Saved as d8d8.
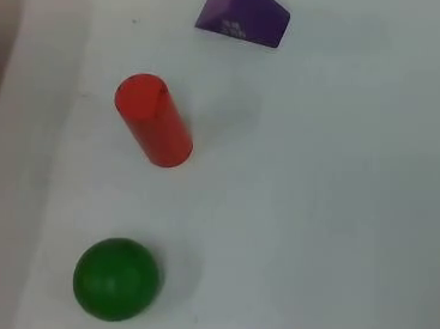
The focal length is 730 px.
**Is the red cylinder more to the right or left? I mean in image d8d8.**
Left

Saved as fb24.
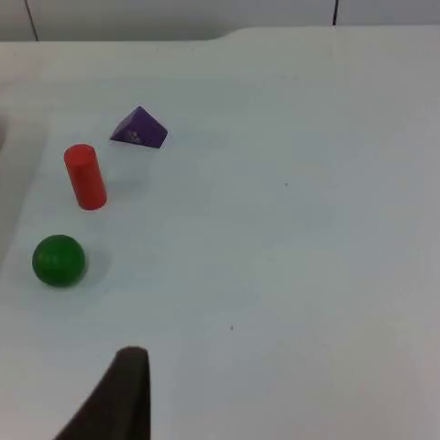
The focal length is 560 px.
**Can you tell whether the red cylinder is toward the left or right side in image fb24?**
Left

